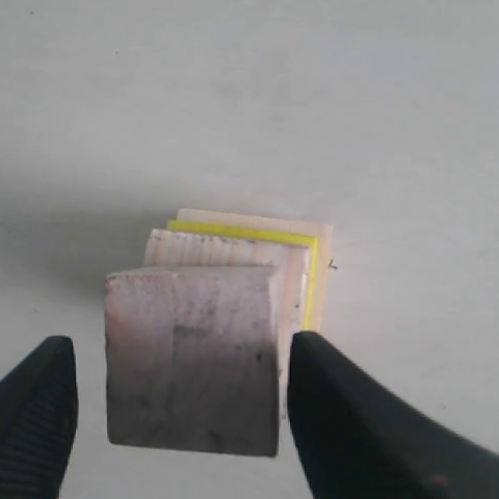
The end effector points straight at the smallest cube near <192, 359> after shifting 0.002 metres right and 0.004 metres up.
The distance from the camera to the smallest cube near <192, 359> is 0.120 metres.
